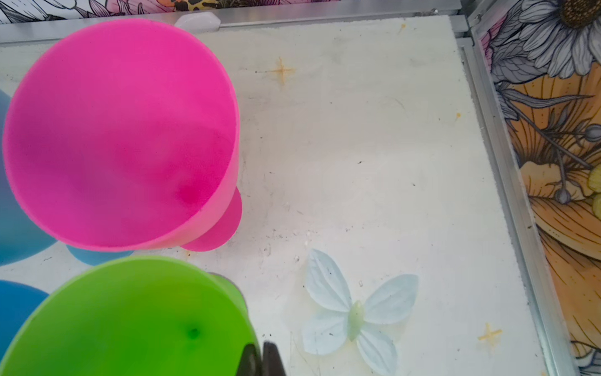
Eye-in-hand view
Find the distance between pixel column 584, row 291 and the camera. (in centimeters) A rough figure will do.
33 cm.
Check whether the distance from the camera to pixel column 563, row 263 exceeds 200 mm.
Yep.
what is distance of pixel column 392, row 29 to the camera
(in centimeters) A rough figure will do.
34 cm.
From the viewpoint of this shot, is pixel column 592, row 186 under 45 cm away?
Yep.
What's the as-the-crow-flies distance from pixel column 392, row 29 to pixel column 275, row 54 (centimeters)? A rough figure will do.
14 cm.
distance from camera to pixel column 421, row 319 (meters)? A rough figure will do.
0.27 m.
